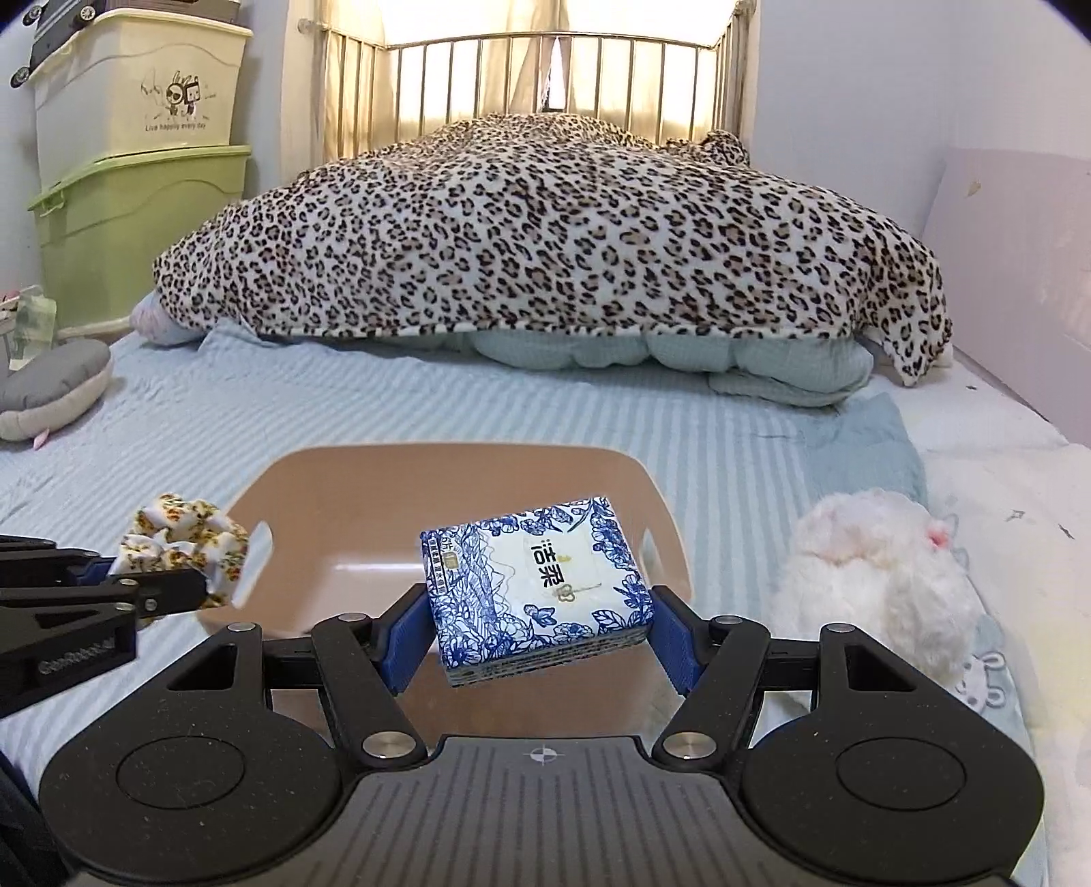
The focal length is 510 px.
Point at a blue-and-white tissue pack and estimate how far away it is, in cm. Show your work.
Pixel: (543, 586)
Edges: (431, 610), (636, 568)
Span in the image = √((636 - 431)² + (610 - 568)²) = 209 px
Physical span ≈ 5.6 cm
Distance from the camera = focal length · physical span / span in the image = 510 · 5.6 / 209 = 13.7 cm
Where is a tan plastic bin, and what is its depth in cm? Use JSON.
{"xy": [346, 516], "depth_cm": 42.6}
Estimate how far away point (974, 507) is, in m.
0.45
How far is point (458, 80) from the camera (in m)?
1.61
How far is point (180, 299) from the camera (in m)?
0.84
